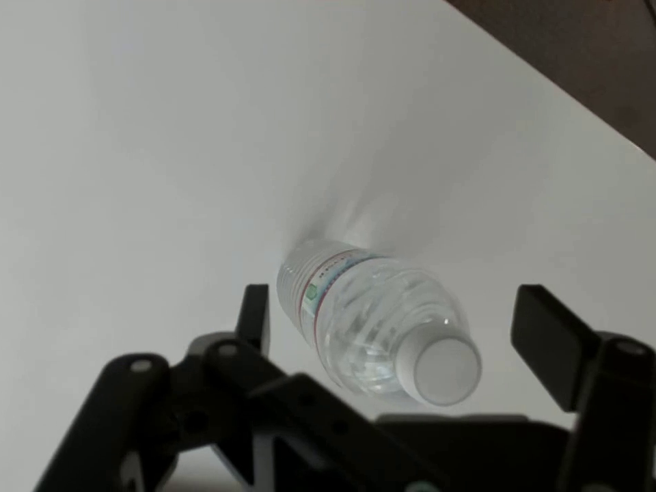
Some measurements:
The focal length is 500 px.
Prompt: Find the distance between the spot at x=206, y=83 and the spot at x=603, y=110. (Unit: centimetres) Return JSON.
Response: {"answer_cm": 125}

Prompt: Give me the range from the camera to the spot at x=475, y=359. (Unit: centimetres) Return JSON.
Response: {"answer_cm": 16}

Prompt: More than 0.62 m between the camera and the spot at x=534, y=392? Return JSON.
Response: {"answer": false}

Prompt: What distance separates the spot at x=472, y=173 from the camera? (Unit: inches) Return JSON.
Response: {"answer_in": 15}

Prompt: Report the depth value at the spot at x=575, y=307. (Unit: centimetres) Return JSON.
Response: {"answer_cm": 41}

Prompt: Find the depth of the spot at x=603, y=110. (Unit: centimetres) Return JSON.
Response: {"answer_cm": 129}

